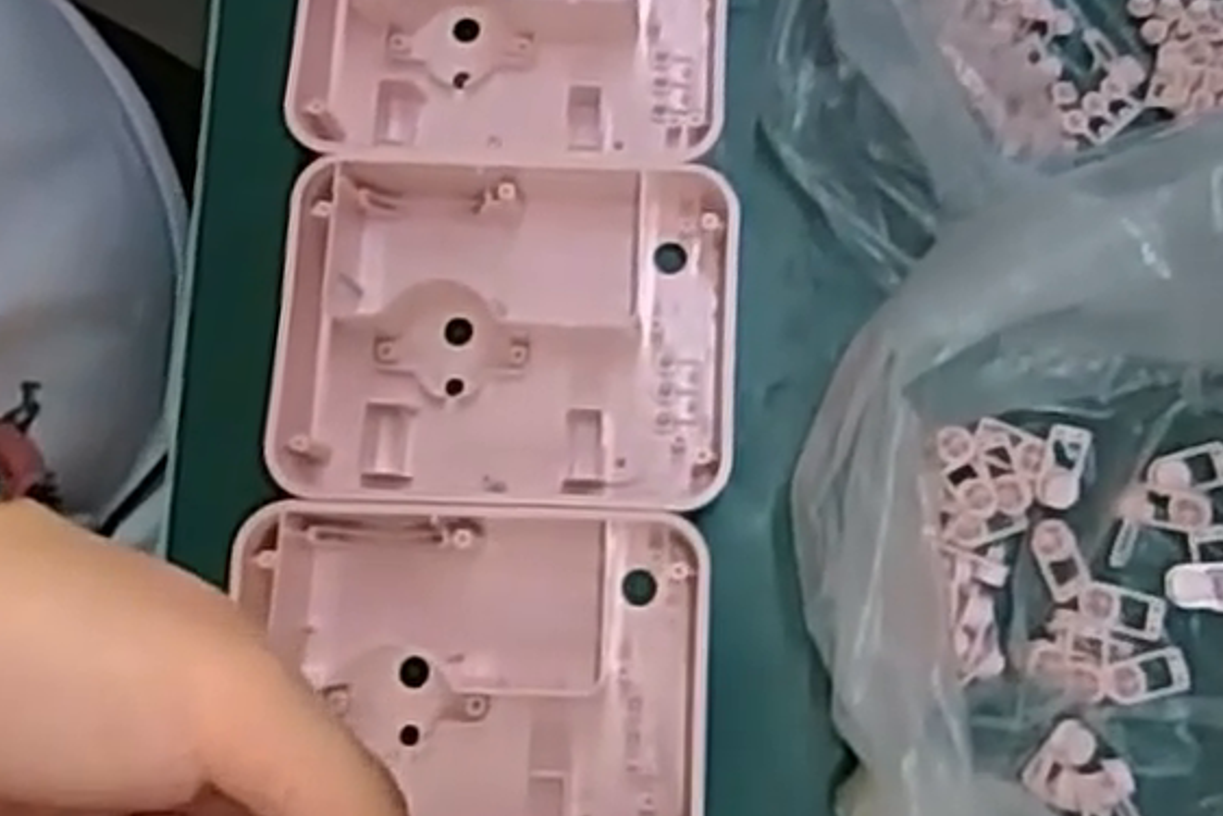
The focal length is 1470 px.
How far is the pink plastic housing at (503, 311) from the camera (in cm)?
43.1
